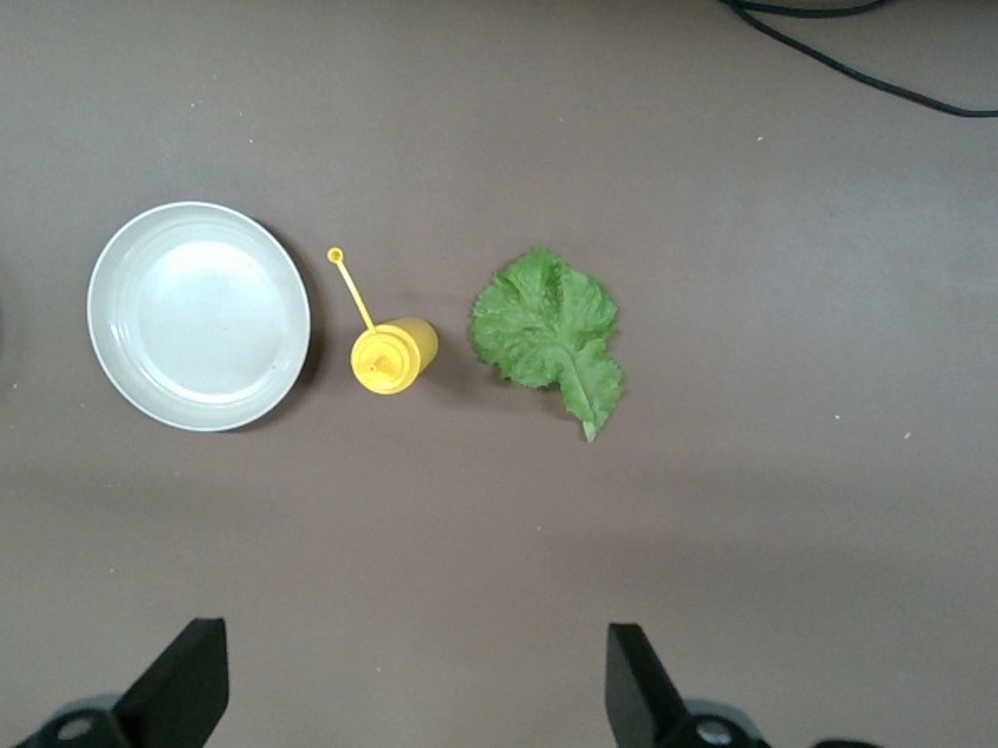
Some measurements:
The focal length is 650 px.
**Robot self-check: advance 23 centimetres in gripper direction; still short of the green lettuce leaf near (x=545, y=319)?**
Yes.

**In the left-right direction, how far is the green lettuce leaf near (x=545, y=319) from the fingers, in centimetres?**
Should be 8.4 centimetres to the right.

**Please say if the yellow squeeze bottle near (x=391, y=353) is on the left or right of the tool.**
I'd say left.

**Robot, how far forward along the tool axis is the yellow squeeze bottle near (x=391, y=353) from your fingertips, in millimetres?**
I'd say 278 millimetres.

